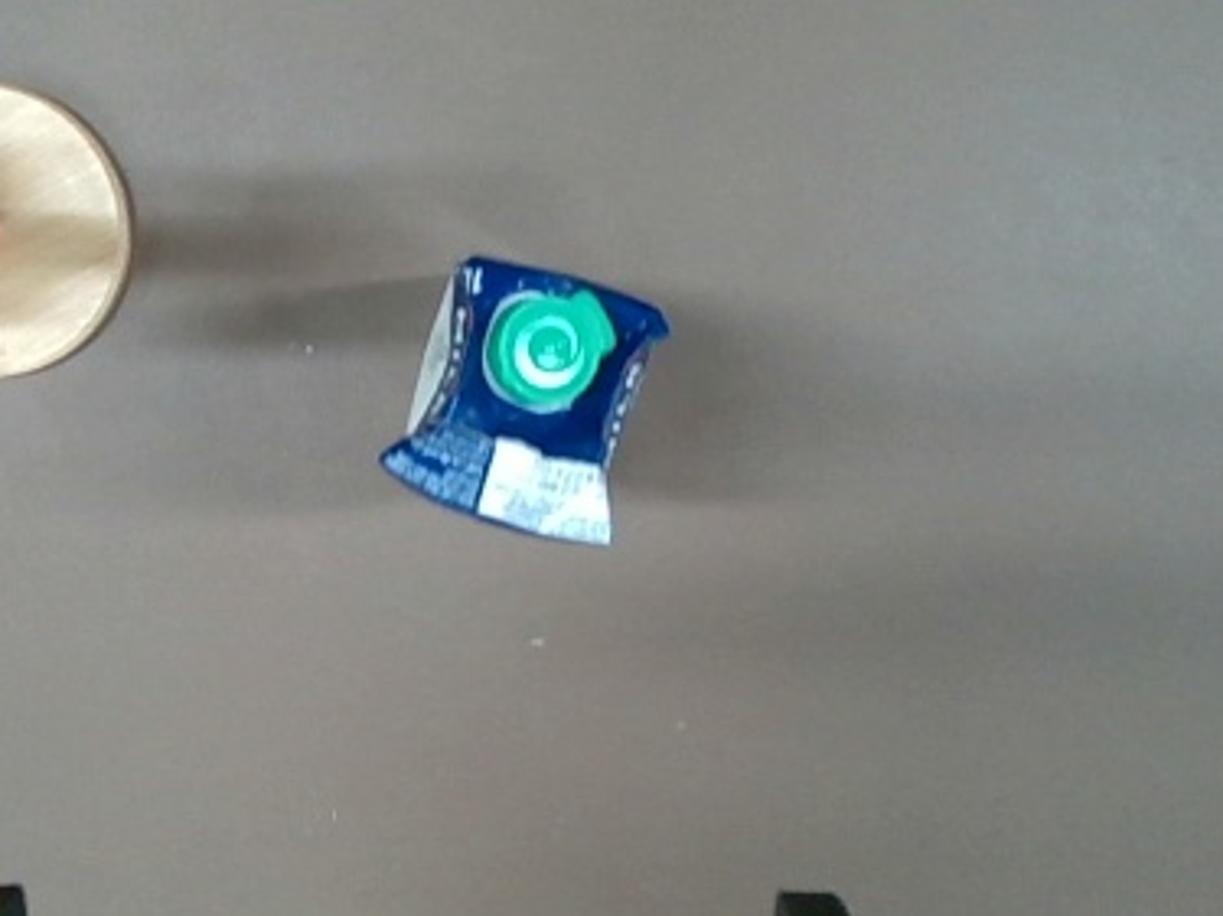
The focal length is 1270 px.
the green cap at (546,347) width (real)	35 mm
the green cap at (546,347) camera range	355 mm
